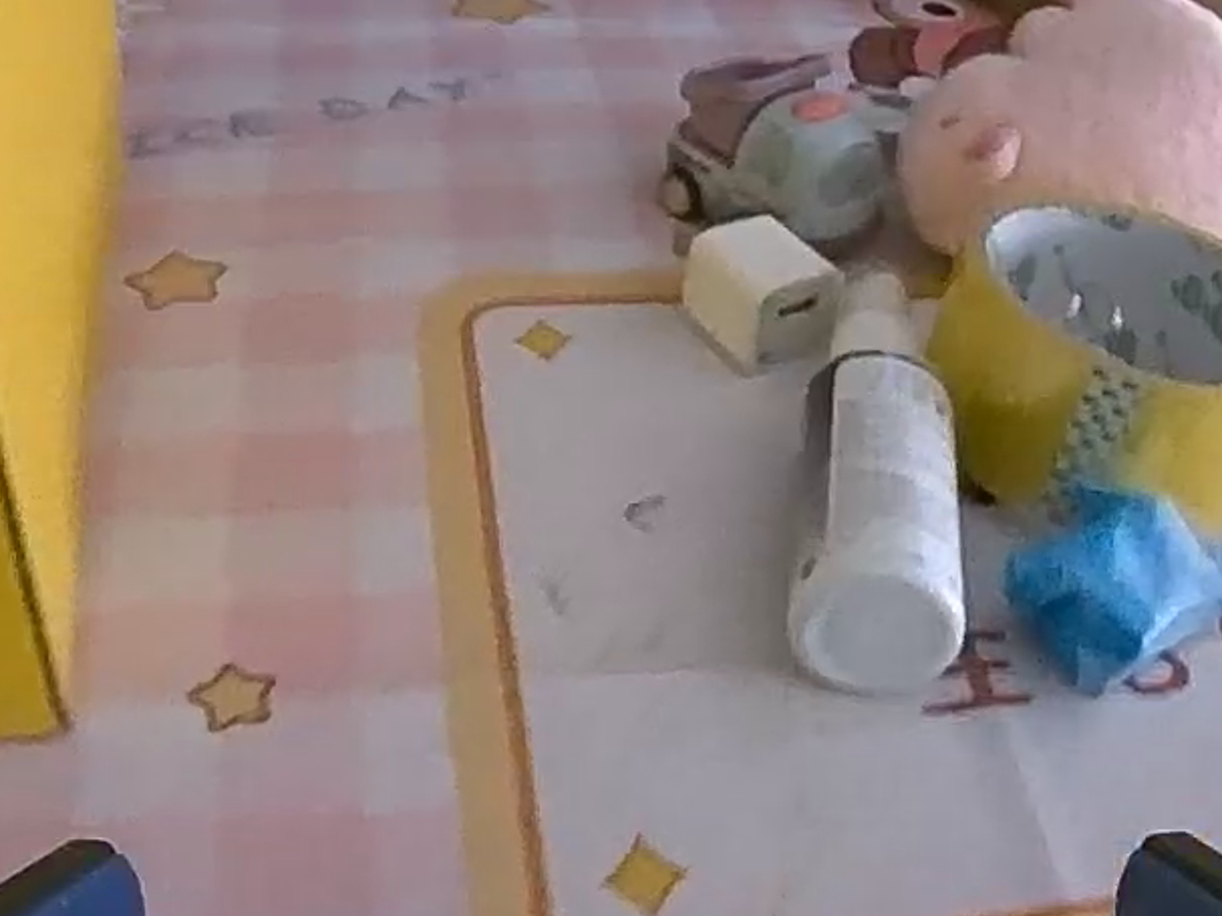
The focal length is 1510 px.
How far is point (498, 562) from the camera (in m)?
0.303
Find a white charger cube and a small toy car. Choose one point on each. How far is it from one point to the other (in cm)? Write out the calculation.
White charger cube: at (764, 292), depth ≈ 34.7 cm
Small toy car: at (784, 145), depth ≈ 37.9 cm
Gap in the image plane ≈ 4.3 cm
Depth gap = 37.9 − 34.7 = 3.2 cm
Total distance = √(gap in the image plane² + depth gap²) = √(4.3² + 3.2²) = 5.4 cm
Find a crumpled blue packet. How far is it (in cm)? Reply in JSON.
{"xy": [1126, 588], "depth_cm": 28.2}
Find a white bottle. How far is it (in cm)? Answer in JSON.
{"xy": [878, 488], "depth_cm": 28.4}
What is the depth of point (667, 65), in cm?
48.7
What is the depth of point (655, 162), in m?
0.436
